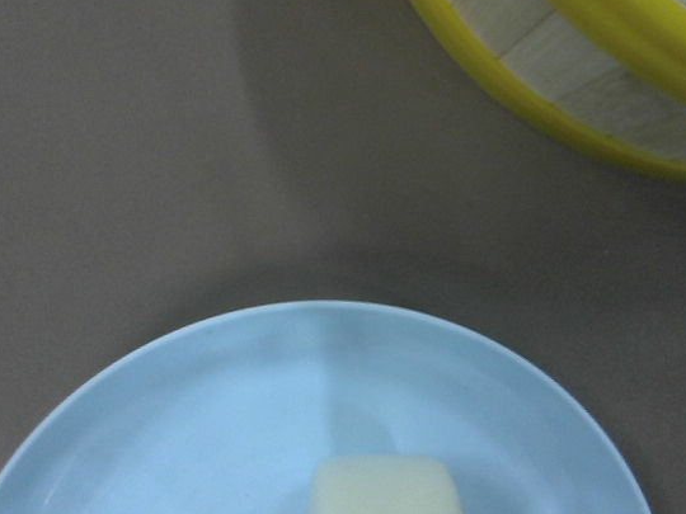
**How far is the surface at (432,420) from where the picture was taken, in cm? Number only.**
16.6

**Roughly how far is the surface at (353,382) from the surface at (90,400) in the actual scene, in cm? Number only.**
6.8

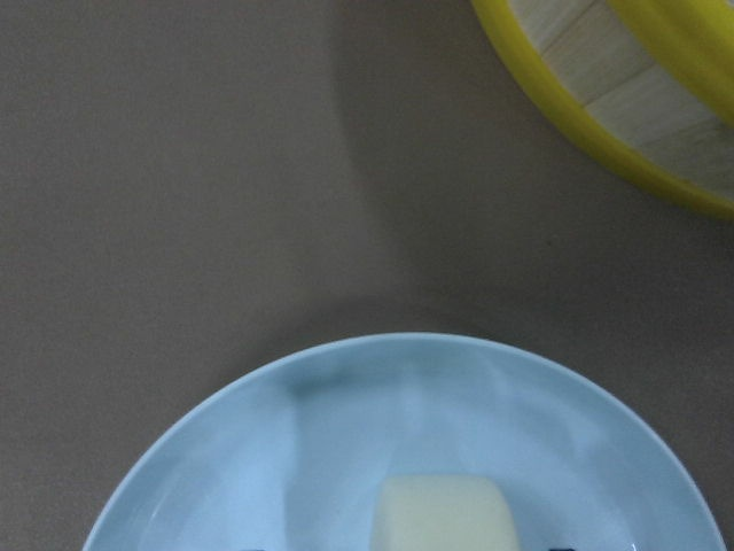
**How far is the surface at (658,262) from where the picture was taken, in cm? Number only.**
16.6

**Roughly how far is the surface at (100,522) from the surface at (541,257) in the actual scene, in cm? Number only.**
14.2

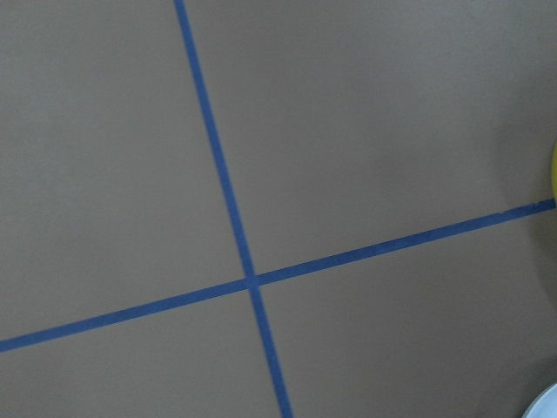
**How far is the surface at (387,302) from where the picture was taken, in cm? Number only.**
35.4

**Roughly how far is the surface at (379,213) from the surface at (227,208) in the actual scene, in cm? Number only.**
13.9

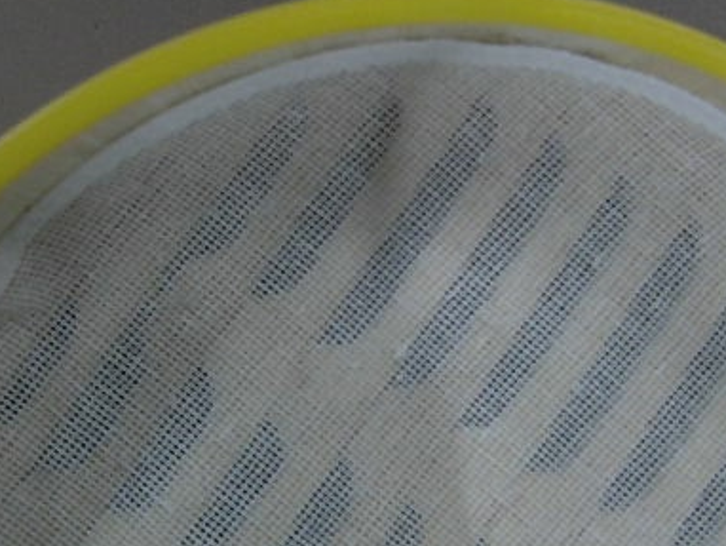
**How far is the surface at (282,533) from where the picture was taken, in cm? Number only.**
16.9

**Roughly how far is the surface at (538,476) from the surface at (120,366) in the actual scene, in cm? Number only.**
8.2

